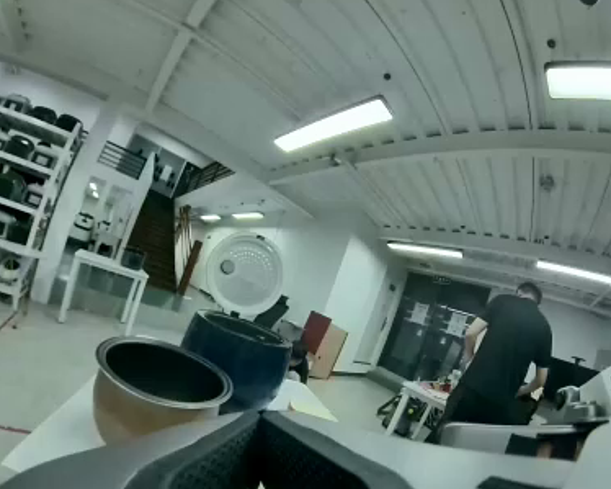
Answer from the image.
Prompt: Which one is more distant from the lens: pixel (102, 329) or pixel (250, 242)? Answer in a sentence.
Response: Comparing how far pixel (102, 329) and pixel (250, 242) are from the camera, the farther is pixel (102, 329).

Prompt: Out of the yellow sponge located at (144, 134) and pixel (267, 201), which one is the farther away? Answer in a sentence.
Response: I can't find the yellow sponge in this picture.

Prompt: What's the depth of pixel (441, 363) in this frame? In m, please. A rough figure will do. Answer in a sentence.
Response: The picture puts pixel (441, 363) at a depth of 2.3 m.

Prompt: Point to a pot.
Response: (160, 383)

